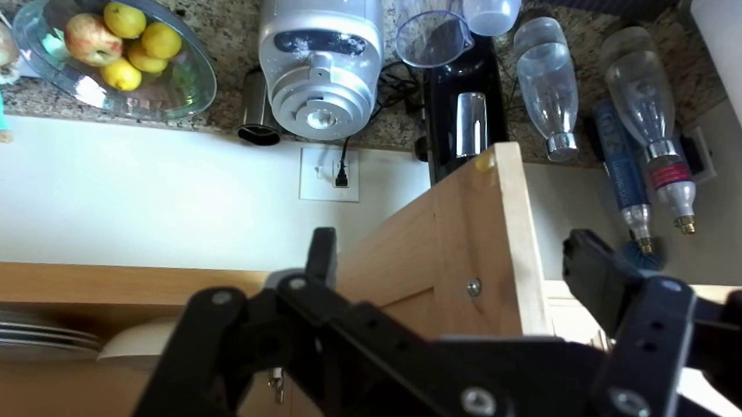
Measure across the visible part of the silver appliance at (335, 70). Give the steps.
Actual span ≈ 18.9 cm
Edge pixels: (263, 70), (380, 70)
Span in pixels = 380 - 263 = 117 px
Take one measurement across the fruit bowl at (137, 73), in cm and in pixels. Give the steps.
Actual span ≈ 29.9 cm
Edge pixels: (25, 59), (210, 59)
Span in pixels = 210 - 25 = 185 px
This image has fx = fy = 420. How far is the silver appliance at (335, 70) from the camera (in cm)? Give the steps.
Depth = focal length * actual span / span in pixels = 420 * 18.9 / 117 = 67.8 cm
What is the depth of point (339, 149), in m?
0.94
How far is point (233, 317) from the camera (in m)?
0.10
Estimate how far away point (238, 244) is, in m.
0.82
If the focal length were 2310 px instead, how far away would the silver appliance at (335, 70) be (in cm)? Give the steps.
Depth = focal length * actual span / span in pixels = 2310 * 18.9 / 117 = 373.2 cm
